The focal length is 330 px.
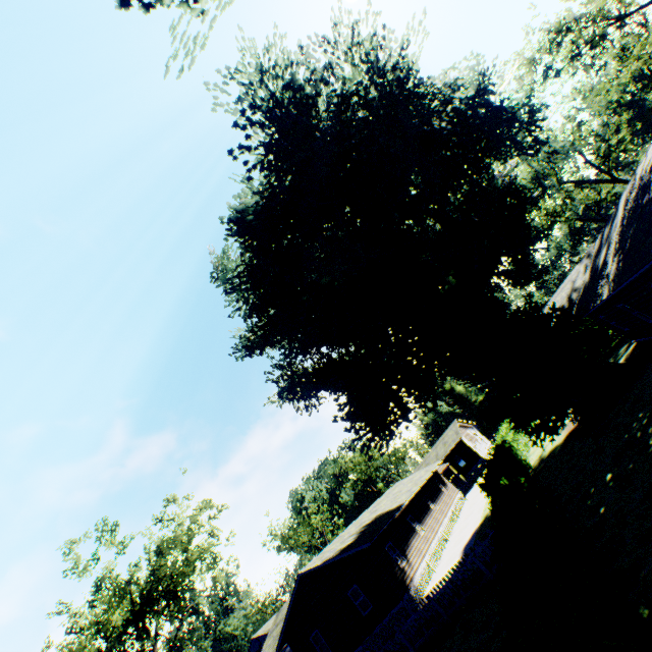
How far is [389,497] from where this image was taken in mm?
33219

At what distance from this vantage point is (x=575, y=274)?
121 feet

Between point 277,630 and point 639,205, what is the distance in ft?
121

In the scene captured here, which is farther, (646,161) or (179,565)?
(179,565)

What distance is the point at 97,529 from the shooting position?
2205 centimetres

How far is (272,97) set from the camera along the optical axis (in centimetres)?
1337

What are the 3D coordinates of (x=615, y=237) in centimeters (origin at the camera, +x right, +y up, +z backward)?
(1332, 405, -1498)

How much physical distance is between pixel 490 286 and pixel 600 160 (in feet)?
75.4

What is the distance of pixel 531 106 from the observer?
18906 mm

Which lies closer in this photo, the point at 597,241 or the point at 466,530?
the point at 597,241

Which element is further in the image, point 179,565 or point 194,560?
point 179,565

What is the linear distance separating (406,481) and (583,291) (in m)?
26.7

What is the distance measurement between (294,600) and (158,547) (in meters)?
10.8

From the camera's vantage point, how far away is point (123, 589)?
2194cm

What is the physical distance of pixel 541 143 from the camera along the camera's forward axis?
19.0 meters

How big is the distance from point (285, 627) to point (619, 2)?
55585mm

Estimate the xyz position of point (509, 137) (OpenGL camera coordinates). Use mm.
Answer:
(11026, 11331, -19547)

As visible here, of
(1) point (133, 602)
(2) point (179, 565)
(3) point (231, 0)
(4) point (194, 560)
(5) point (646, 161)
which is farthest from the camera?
(2) point (179, 565)

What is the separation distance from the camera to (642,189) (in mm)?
12242

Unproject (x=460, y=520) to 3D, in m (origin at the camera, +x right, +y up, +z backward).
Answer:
(12.70, -18.26, -30.67)

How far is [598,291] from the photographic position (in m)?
15.0

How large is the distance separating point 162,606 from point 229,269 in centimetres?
2869

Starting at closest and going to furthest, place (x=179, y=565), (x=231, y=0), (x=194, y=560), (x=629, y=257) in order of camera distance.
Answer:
(x=231, y=0) < (x=629, y=257) < (x=194, y=560) < (x=179, y=565)
